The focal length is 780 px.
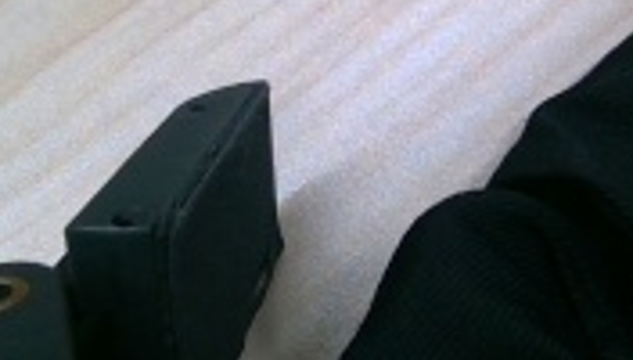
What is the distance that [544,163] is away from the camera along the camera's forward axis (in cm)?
9.2

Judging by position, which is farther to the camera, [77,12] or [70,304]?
[77,12]

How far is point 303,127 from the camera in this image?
0.380 feet

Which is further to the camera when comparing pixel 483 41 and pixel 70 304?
pixel 483 41

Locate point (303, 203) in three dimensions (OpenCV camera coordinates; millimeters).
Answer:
(-1, 3, 111)

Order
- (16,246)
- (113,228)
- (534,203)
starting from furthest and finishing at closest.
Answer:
(16,246)
(534,203)
(113,228)

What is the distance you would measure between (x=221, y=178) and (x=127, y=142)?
43 mm

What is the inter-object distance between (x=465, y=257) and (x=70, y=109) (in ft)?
0.216

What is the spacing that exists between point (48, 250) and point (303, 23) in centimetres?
4.9

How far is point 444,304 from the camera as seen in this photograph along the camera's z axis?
0.282ft

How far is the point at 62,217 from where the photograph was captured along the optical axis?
0.377 ft

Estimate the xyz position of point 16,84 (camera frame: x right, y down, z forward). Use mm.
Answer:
(-45, -15, 125)

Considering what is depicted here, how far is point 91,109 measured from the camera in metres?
0.122

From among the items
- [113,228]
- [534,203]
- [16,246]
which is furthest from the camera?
[16,246]

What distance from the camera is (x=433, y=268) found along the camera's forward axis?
88mm

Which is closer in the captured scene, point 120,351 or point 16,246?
point 120,351

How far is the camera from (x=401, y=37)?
0.395 ft

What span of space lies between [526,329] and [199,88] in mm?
62

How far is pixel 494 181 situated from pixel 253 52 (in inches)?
1.84

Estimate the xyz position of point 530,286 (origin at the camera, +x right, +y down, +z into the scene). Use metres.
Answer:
(0.024, 0.012, 0.087)

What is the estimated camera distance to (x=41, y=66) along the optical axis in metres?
0.126

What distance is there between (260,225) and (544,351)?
3.5 centimetres

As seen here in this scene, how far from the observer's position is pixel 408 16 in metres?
0.122
